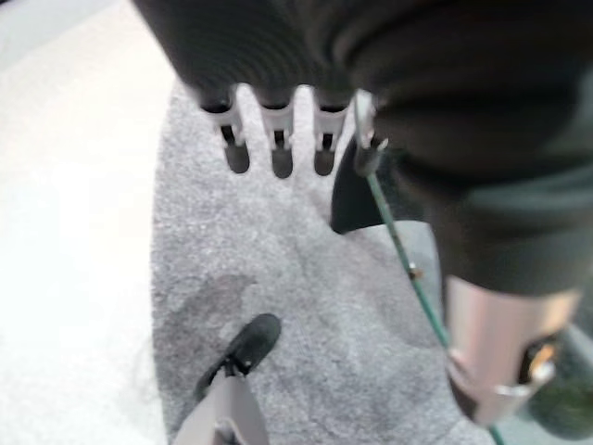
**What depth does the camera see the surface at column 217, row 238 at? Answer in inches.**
Around 25.2 in.

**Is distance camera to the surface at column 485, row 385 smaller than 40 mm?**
nope

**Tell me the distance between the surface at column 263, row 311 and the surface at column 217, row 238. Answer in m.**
It comes to 0.188 m.

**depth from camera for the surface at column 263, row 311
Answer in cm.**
It's about 61.5 cm away.

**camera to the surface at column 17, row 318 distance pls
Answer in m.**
Maybe 0.534 m.

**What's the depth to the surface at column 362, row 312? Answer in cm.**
Around 66.4 cm.

